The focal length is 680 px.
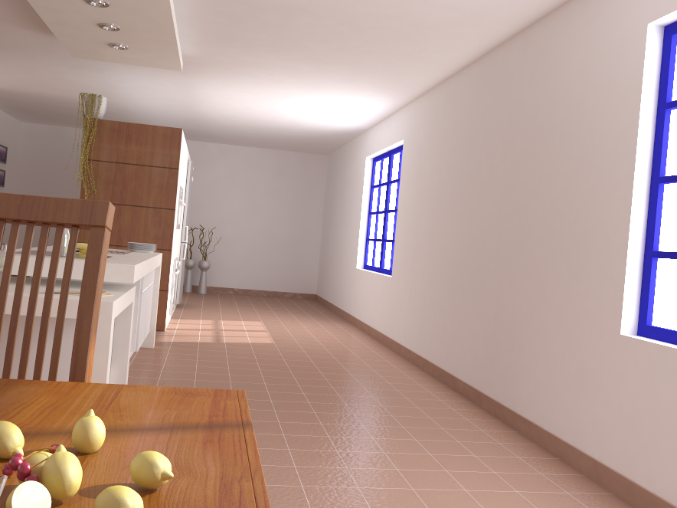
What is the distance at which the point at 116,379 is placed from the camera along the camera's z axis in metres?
4.07

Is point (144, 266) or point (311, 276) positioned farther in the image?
point (311, 276)

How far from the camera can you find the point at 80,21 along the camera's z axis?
454 cm

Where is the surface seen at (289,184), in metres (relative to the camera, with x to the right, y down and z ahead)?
(-0.83, -1.19, 11.56)

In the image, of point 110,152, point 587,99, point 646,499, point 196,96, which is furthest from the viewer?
point 196,96

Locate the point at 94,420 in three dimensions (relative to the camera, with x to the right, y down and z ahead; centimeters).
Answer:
(-29, 20, 81)

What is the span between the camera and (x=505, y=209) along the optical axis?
4.47 m

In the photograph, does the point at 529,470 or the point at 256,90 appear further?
the point at 256,90

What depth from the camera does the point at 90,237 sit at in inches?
54.1

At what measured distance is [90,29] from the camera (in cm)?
472

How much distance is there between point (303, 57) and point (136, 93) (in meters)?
2.93

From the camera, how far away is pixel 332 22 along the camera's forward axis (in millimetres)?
4575

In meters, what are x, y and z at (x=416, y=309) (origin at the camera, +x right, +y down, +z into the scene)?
(0.71, 0.50, 6.14)

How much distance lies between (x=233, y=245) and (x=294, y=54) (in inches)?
249

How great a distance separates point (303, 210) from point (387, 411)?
7639 millimetres

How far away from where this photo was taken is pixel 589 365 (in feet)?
11.1

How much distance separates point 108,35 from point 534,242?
3294 mm

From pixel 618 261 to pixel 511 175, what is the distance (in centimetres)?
135

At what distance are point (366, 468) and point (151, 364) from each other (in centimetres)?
243

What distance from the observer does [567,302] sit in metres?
3.63

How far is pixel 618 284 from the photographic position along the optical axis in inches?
126

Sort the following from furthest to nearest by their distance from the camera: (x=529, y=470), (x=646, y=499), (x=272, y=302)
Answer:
1. (x=272, y=302)
2. (x=529, y=470)
3. (x=646, y=499)

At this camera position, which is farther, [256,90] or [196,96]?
[196,96]
